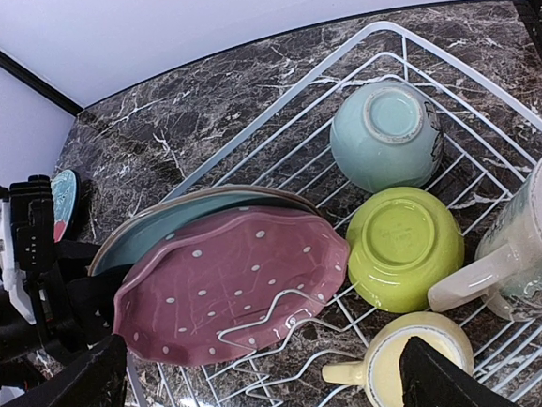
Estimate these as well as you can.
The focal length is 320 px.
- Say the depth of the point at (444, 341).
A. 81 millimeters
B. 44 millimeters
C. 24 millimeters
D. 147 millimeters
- D
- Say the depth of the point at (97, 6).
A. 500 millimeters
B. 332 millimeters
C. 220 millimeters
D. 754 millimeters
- A
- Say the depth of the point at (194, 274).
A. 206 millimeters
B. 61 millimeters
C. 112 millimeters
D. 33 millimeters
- A
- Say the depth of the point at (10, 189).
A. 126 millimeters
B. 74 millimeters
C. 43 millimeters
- A
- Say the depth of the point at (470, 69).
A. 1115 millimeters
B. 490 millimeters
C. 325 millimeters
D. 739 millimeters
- C
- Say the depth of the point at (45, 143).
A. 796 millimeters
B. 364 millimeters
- A
